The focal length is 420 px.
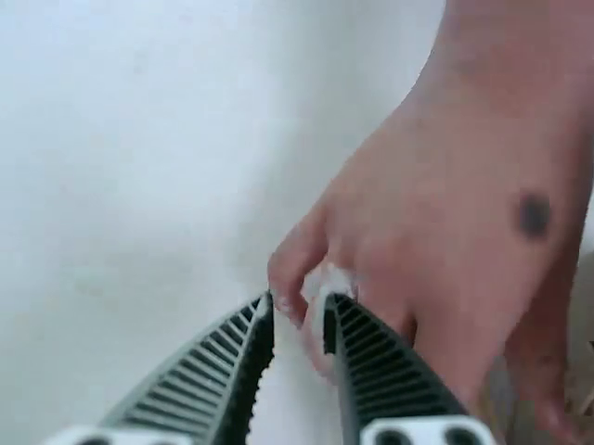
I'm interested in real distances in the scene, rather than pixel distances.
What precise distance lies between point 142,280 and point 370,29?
9.15 inches

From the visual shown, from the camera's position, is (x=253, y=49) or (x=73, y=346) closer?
(x=73, y=346)

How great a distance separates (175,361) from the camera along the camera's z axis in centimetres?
9.7

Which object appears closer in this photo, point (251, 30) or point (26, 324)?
point (26, 324)

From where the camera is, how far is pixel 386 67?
29.0cm

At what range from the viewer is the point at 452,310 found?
137 millimetres

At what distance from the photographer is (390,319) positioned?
0.477 feet

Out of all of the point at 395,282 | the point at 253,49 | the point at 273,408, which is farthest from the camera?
the point at 253,49

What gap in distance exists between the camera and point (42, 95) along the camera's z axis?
0.964 feet

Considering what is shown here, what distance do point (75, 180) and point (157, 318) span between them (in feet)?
0.353

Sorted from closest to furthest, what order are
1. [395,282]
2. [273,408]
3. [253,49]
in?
1. [395,282]
2. [273,408]
3. [253,49]

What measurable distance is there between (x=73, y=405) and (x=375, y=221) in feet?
0.598

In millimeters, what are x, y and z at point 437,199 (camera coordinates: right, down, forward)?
(47, -8, 141)

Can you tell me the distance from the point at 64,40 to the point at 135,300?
0.213 m

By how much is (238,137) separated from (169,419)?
0.703 ft

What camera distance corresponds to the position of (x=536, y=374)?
0.544ft

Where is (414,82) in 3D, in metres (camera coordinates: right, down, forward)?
(0.080, -0.095, 0.284)

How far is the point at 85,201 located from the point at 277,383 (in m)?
0.160

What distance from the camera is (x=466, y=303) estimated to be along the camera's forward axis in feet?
0.447

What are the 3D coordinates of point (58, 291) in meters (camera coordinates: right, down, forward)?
(-0.134, 0.039, 0.238)

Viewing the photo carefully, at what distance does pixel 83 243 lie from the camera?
0.816 feet

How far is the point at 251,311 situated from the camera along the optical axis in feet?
0.396

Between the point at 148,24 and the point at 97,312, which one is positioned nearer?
the point at 97,312
